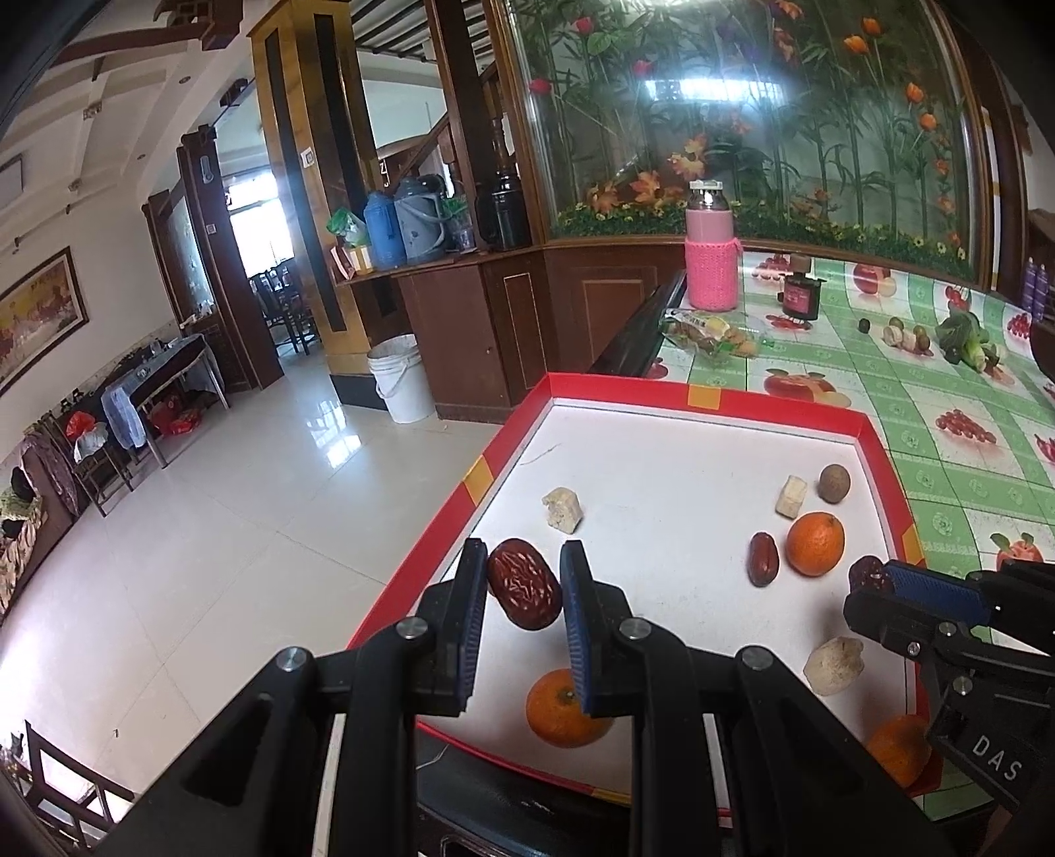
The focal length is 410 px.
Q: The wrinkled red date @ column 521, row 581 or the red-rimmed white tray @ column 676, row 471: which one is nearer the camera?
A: The wrinkled red date is closer to the camera.
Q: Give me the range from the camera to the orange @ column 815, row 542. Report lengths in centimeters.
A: It's about 15.3 cm away.
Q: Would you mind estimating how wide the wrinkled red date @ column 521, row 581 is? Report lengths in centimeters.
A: About 1.8 cm across.
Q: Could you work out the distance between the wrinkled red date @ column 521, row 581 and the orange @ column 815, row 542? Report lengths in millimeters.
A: They're about 144 mm apart.
